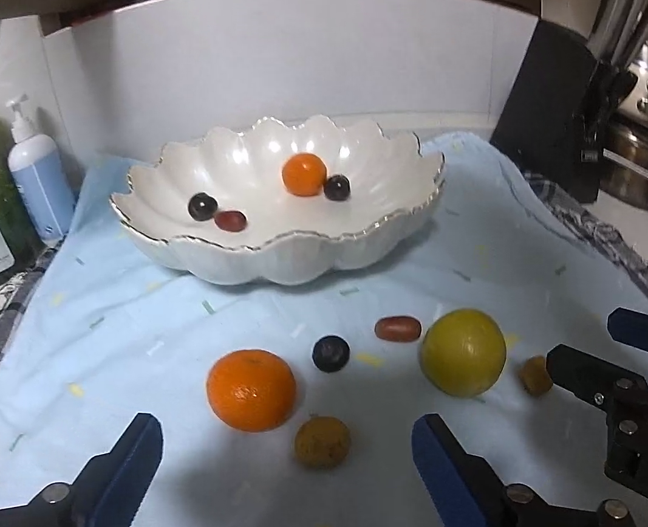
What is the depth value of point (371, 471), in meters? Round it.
0.16 m.
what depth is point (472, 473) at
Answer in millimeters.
72 mm.
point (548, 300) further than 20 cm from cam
Yes.
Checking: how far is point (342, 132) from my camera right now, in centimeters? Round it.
41 cm.
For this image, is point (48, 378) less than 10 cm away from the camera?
No.
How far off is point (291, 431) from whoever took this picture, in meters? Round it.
0.18 m.
